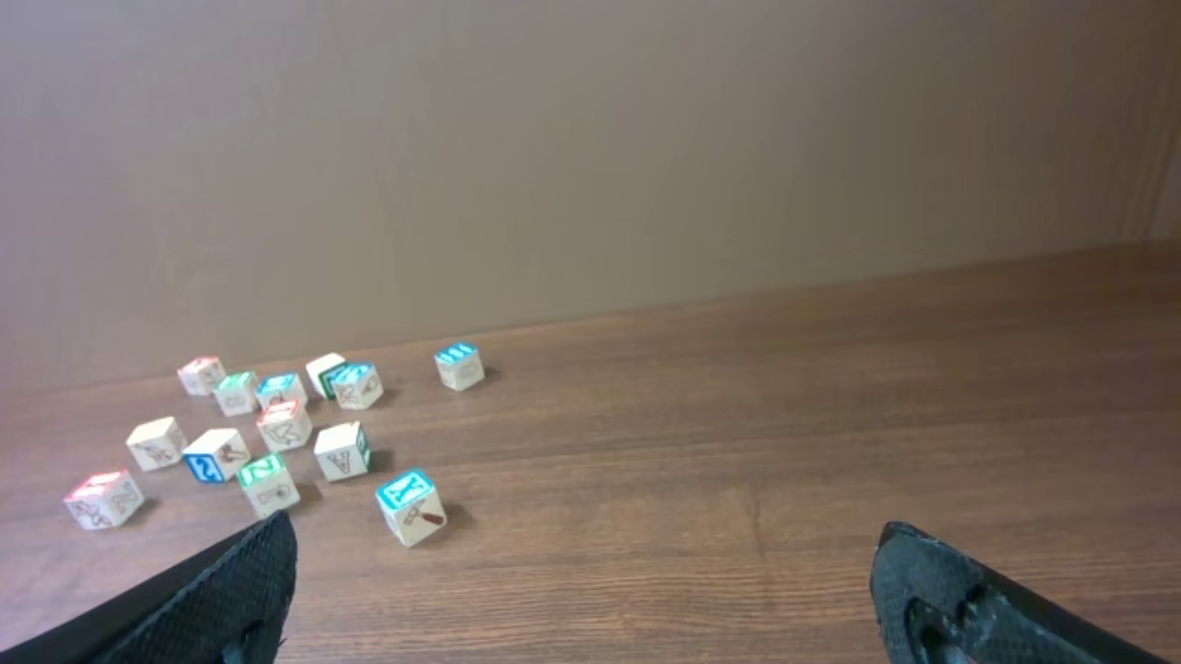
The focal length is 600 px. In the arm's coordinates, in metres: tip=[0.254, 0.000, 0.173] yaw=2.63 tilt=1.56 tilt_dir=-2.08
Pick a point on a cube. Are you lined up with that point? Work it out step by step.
Cube: pixel (408, 497)
Going straight down, the gripper lands: below the image
Gap right in the image ≈ -0.134 m
Gap up in the image ≈ 0.212 m
Image right, in the arm's axes = (cos(yaw), sin(yaw)) = (cos(2.63), sin(2.63)) = (-0.872, 0.490)
Image up, in the arm's axes = (-sin(yaw), cos(yaw)) = (-0.490, -0.872)
Move = gap right × image right + gap up × image up = -0.134 × (-0.872, 0.490) + 0.212 × (-0.490, -0.872) = (0.013, -0.251) m
New position = tip + move = (0.254, 0.000) + (0.013, -0.251) = (0.267, -0.251) m
Length of the move = √(0.013² + (-0.251)²) = 0.251 m
Lined up (within 0.02 m)? 0.251 ≥ 0.02, so no
